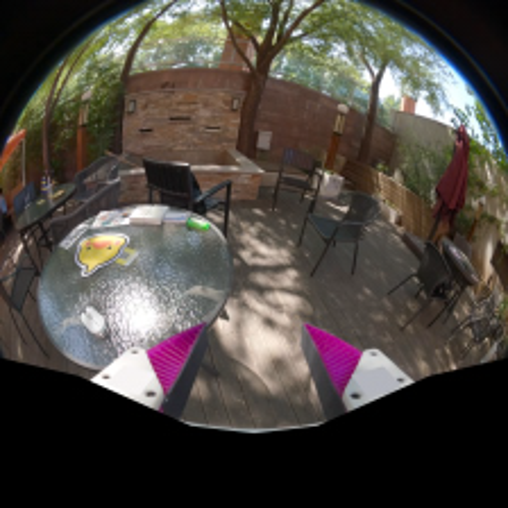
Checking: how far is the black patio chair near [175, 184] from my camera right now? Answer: 119.6 cm.
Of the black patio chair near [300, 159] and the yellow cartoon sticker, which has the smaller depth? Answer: The yellow cartoon sticker.
